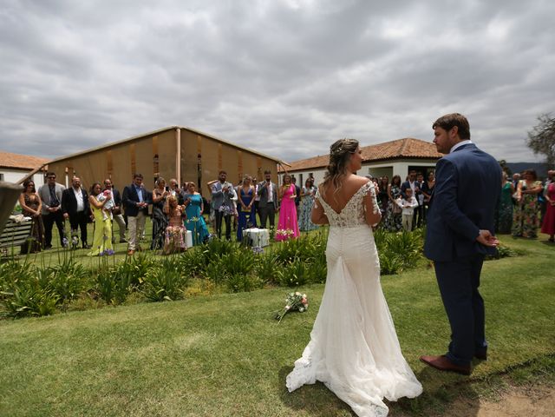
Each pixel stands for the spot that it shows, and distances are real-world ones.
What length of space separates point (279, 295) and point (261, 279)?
81cm

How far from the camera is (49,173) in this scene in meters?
9.34

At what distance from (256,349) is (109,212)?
6.95 meters

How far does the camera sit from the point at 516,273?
6.07 metres

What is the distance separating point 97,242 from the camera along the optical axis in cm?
844

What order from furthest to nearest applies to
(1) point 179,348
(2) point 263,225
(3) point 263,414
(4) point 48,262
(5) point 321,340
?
(2) point 263,225 → (4) point 48,262 → (1) point 179,348 → (5) point 321,340 → (3) point 263,414

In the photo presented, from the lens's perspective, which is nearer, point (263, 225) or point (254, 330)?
point (254, 330)

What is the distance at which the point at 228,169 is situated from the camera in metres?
15.6

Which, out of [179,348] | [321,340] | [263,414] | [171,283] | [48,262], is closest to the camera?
[263,414]

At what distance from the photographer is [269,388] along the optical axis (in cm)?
275

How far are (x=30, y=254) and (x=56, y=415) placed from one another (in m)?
8.02

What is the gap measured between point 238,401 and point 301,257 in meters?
4.08

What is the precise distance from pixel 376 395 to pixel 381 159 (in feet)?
101

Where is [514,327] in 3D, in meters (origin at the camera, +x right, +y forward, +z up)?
(2.89, 3.84, -1.45)

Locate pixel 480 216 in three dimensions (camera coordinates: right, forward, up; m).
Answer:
(1.76, 2.72, -0.07)

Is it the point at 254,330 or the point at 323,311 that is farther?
the point at 254,330

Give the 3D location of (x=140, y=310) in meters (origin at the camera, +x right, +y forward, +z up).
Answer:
(-1.99, 4.57, -1.47)

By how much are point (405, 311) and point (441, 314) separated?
452mm

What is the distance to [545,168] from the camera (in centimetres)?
3384

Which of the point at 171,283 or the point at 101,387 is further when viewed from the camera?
the point at 171,283

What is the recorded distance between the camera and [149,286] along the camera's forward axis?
5230 millimetres

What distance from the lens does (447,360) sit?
2.99m

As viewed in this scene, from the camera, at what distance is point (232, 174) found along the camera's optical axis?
15594 mm
